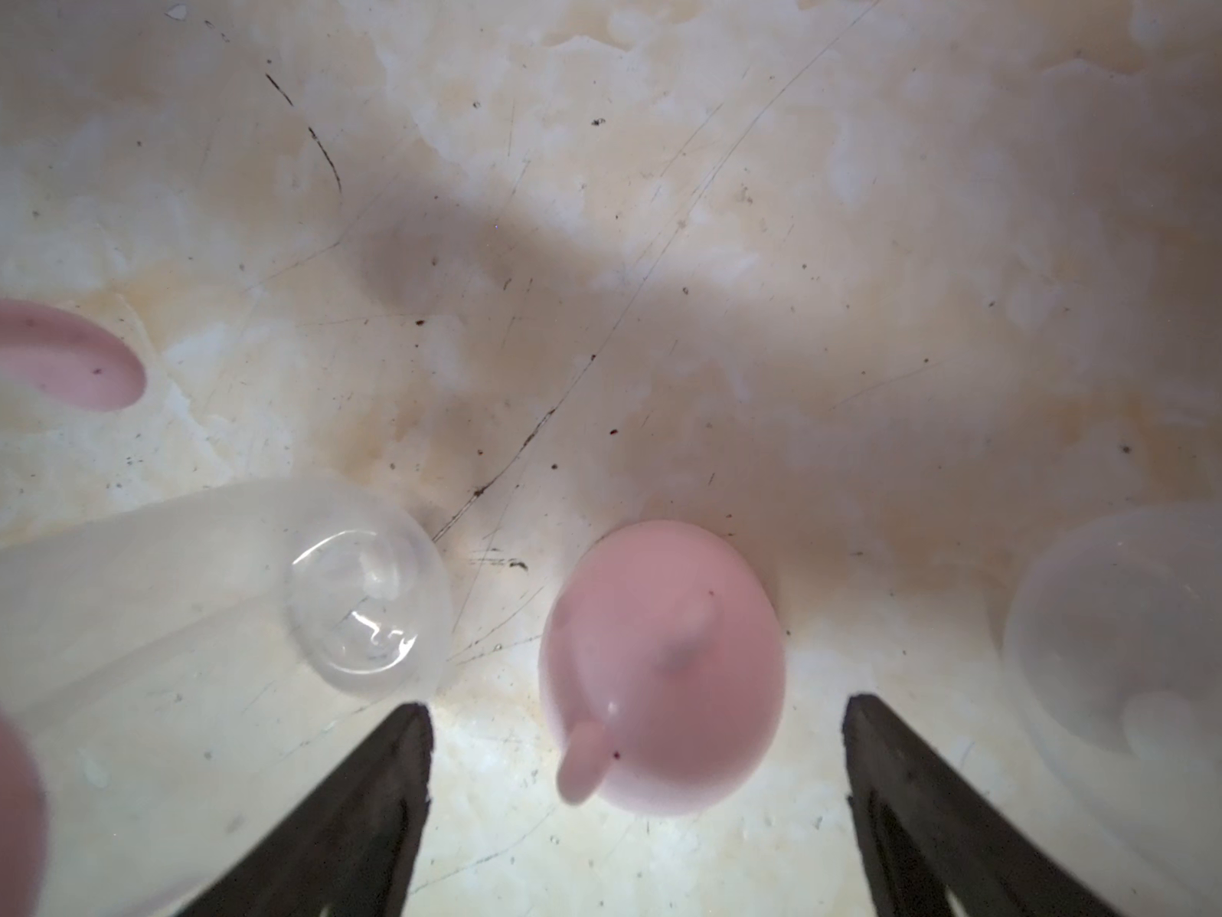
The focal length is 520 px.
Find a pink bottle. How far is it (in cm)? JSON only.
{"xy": [664, 646], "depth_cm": 11.2}
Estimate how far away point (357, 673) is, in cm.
17.0
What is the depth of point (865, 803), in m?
0.089
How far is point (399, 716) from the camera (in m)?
0.088
